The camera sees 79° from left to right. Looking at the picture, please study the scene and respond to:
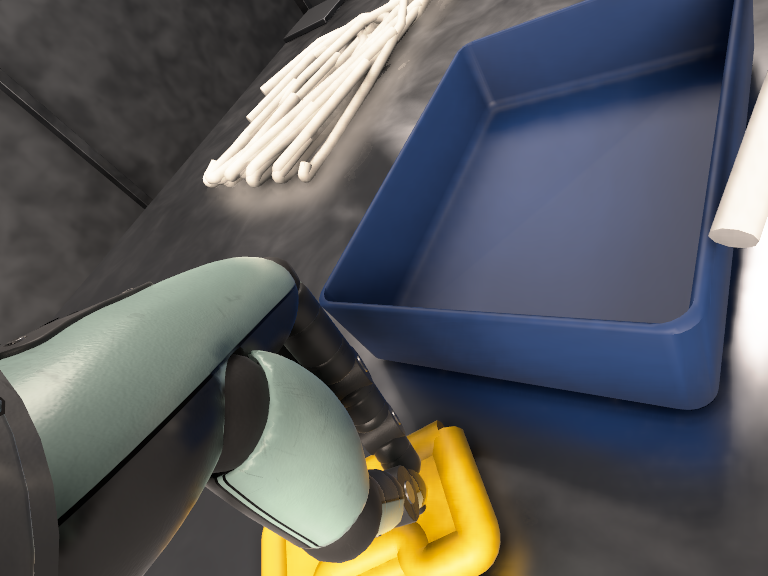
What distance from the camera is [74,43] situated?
92.4cm

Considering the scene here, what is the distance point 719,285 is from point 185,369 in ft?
0.536

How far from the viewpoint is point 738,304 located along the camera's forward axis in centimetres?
17.9

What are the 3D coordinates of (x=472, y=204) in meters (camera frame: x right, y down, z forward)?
(0.055, -0.052, 0.293)

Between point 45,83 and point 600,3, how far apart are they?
1.013 metres

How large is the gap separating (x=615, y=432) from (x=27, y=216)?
104.3 centimetres

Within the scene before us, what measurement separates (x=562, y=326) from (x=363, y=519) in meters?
0.086

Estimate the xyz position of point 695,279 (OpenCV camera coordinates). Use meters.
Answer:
(0.091, -0.002, 0.137)

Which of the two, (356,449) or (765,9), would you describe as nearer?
(356,449)

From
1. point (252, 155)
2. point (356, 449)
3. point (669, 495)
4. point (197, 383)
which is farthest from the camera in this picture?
point (252, 155)

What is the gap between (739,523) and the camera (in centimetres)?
14.1

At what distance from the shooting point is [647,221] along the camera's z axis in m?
0.217

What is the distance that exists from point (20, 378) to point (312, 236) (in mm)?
331

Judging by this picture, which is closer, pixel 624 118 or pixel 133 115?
pixel 624 118

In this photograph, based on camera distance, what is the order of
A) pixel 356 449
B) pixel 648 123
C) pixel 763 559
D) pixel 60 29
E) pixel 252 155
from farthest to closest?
pixel 60 29, pixel 252 155, pixel 648 123, pixel 763 559, pixel 356 449

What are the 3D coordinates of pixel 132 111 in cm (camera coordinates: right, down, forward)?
(-54.0, -37.9, 100.8)

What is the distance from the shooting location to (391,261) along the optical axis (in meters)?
0.270

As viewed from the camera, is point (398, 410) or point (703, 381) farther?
point (398, 410)

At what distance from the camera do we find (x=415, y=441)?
19.7cm

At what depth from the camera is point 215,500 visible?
0.263 m

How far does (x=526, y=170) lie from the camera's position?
0.285 meters

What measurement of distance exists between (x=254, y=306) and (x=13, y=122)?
1.038m

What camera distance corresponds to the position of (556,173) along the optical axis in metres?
0.270
